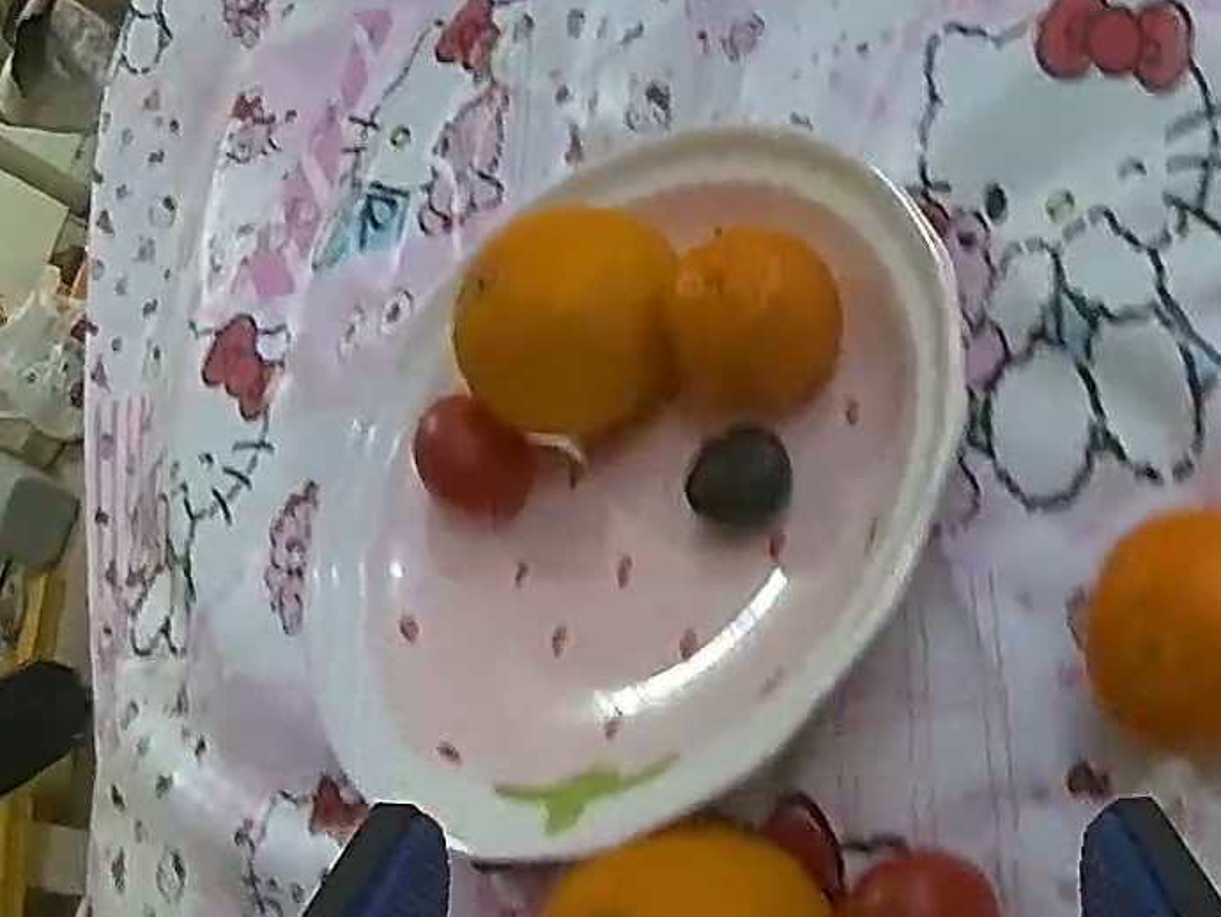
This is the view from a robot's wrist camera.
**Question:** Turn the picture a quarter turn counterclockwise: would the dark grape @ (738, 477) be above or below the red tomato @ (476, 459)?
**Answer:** Above

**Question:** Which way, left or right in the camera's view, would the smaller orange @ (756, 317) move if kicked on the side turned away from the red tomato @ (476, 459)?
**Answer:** Left

